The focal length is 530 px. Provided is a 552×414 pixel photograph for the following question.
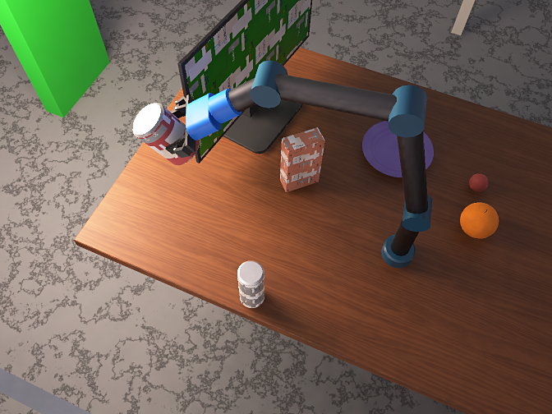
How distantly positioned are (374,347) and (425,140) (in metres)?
0.554

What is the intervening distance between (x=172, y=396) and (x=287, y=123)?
35.33 inches

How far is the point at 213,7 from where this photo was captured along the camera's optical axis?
2522 mm

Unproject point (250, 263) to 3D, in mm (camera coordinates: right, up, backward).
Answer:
(-49, -111, -1051)

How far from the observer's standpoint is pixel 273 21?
1215mm

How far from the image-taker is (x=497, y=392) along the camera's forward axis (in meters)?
1.064

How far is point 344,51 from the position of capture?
2.391m

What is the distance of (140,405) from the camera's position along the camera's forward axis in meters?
1.614

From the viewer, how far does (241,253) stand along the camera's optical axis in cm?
120.9

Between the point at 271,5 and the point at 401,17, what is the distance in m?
1.536

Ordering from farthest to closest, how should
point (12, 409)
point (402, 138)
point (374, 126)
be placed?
1. point (12, 409)
2. point (374, 126)
3. point (402, 138)

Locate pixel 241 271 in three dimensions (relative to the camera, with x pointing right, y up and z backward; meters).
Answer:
(-0.068, -0.126, -1.041)

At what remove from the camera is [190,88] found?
1.038m

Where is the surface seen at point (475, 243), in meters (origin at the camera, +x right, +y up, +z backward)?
(0.459, -0.084, -1.232)

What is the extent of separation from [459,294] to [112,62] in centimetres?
180.4

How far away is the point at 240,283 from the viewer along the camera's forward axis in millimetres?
1049

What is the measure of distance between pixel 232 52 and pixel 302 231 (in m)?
0.428

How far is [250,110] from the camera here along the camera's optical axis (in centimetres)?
137.6

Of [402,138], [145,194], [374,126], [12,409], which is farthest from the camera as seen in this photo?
[12,409]

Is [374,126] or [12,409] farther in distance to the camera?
[12,409]

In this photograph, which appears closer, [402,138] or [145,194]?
[402,138]

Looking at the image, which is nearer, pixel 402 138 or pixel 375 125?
pixel 402 138

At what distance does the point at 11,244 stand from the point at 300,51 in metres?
1.204
